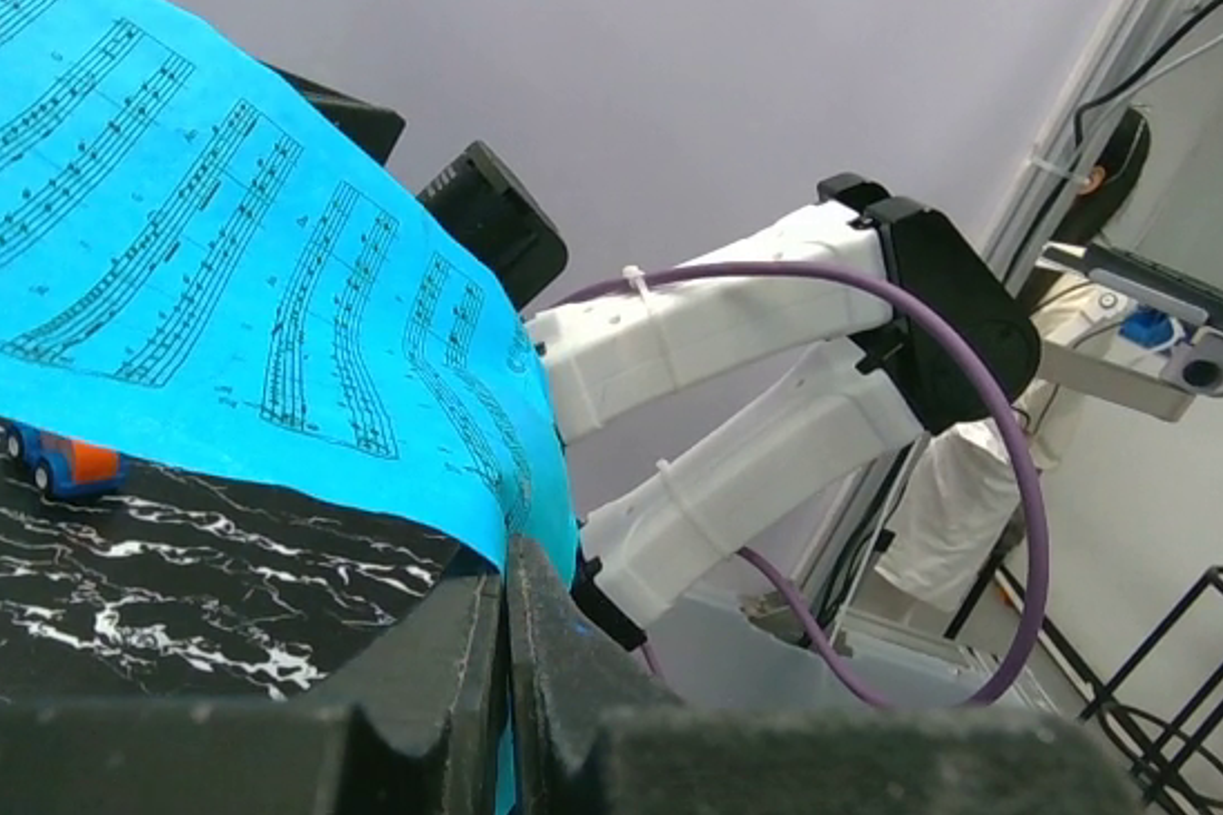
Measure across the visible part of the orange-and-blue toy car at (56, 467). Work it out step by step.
True size ~ 9.7 cm
Edges: (6, 453), (122, 486)
Size in pixels = sqrt((122 - 6)**2 + (486 - 453)**2) = 121 px
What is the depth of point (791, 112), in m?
0.666
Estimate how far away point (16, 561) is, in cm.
58.0
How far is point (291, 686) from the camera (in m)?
0.564
